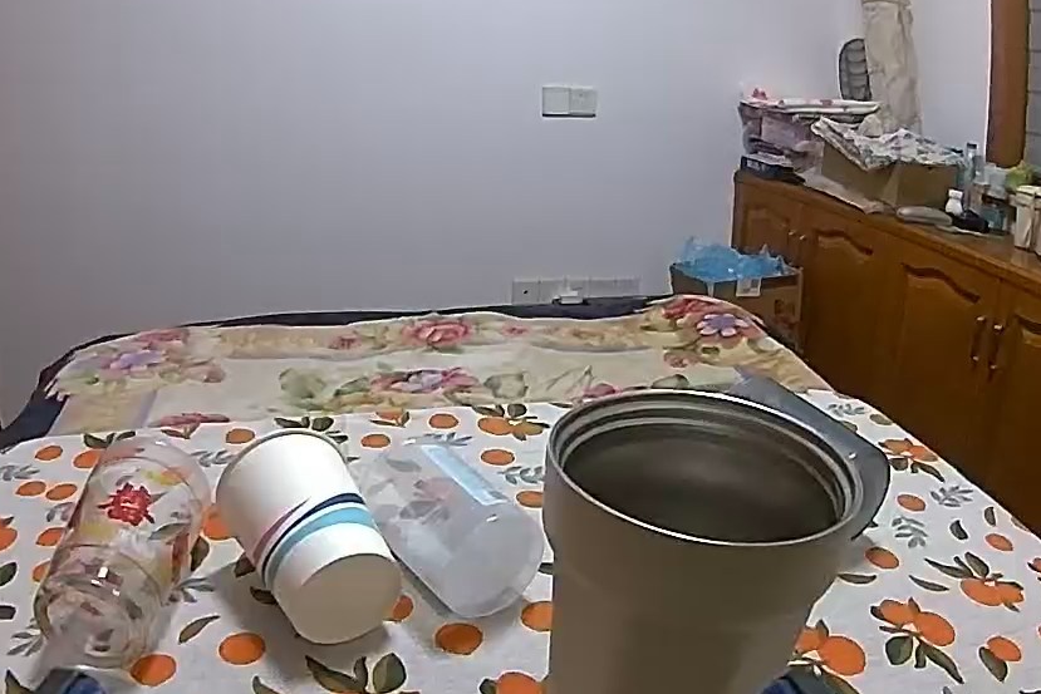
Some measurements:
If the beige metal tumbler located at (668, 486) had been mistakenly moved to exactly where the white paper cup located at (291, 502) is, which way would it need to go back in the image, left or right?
right
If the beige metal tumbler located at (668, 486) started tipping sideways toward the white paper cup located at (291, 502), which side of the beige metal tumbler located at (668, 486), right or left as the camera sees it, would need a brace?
left
